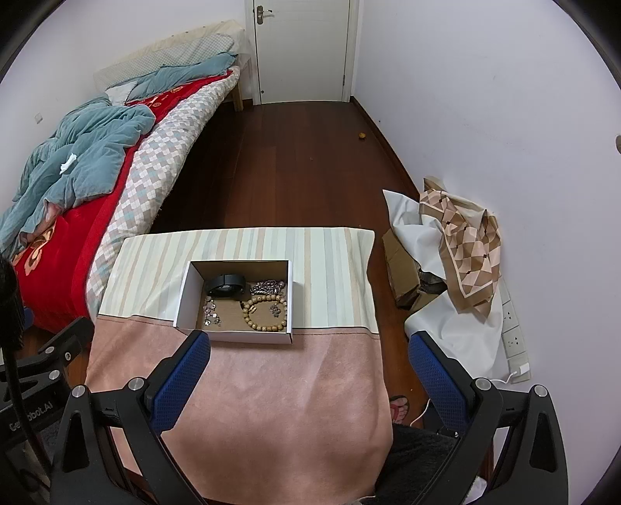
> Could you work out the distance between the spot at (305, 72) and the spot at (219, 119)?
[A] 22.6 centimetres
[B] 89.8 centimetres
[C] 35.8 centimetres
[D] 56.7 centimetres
[B]
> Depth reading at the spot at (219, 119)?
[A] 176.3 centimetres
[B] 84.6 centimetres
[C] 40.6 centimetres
[A]
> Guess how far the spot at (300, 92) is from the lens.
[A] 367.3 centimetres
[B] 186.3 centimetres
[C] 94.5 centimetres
[B]
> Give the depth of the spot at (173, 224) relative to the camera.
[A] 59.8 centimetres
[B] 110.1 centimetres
[B]
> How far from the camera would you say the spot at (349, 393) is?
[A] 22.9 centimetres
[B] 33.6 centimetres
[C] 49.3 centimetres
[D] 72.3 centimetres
[B]
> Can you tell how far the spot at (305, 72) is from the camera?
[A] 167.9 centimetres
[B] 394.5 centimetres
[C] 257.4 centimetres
[A]
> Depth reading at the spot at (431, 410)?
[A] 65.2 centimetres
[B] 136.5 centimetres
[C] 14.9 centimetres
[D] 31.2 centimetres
[A]
